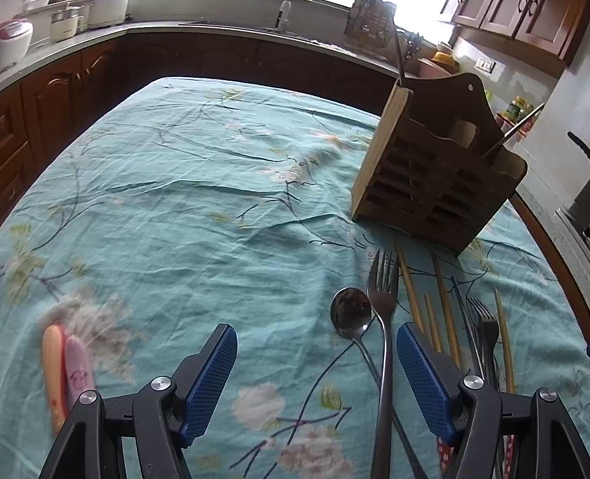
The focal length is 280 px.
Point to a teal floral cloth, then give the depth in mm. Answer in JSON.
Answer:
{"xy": [177, 217], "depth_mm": 219}

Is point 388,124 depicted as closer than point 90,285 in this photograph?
No

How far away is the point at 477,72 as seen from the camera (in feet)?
4.097

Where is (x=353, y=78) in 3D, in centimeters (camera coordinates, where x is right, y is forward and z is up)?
(26.2, 115.4, 77.6)

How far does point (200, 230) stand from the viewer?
21.5cm

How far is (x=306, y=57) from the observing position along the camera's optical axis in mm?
1084

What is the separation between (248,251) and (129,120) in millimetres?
281

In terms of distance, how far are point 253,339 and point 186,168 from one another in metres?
0.187

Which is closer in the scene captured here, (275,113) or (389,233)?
(389,233)

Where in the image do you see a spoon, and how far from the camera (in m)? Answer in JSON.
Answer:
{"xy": [351, 309], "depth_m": 0.189}

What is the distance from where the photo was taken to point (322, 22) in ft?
4.443

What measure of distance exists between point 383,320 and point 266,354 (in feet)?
0.307

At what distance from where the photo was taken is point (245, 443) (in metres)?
0.120

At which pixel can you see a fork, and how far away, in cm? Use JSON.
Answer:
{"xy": [383, 352], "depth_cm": 17.9}

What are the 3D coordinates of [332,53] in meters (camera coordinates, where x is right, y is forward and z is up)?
(0.150, 1.061, 0.857)

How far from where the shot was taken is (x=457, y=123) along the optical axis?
228mm

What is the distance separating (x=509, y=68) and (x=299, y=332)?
5.769 ft

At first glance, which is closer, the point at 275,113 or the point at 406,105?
the point at 406,105

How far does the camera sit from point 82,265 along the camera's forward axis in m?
0.163

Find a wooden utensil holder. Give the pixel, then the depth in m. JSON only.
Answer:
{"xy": [437, 176], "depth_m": 0.227}

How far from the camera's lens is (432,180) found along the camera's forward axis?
0.230m
